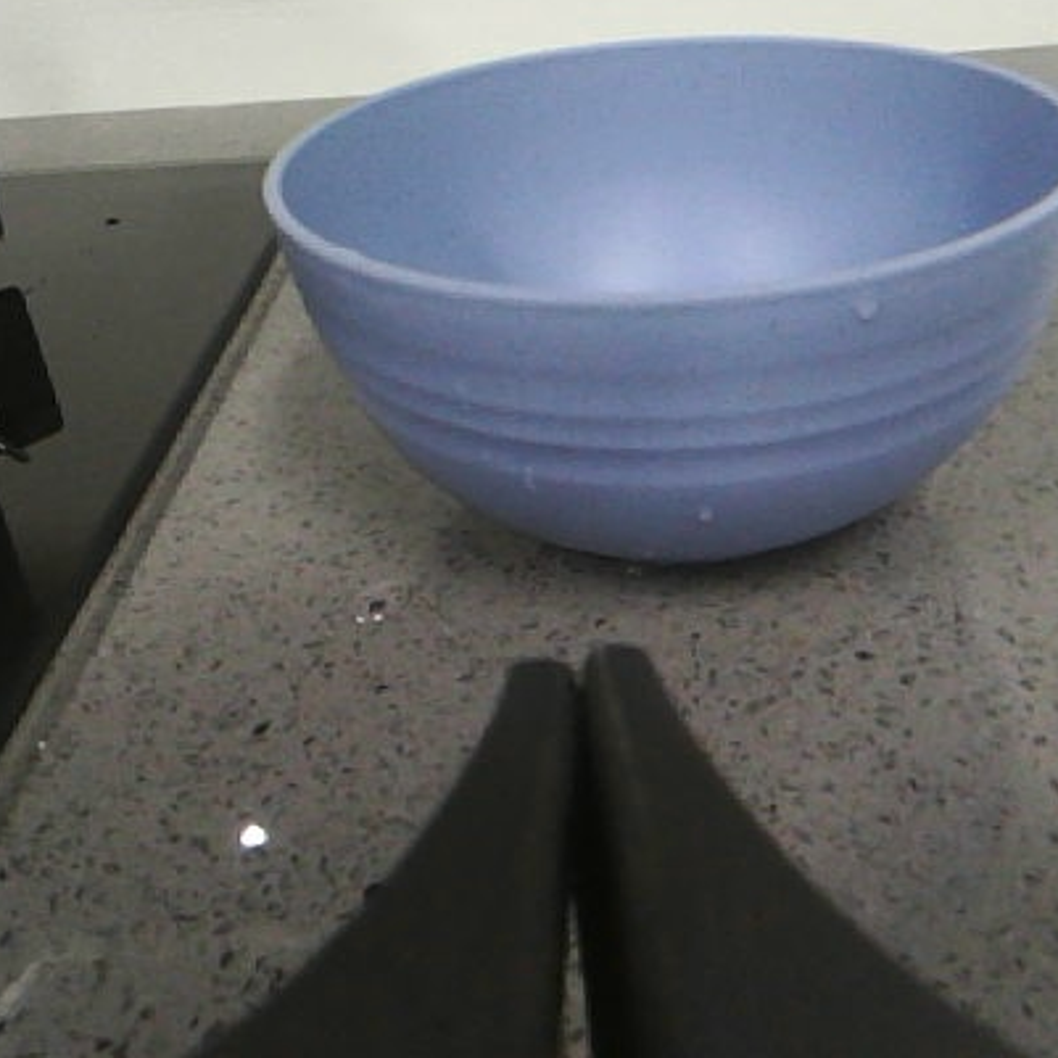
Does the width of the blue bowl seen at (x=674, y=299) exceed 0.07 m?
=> yes
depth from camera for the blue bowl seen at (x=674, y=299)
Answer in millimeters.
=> 190
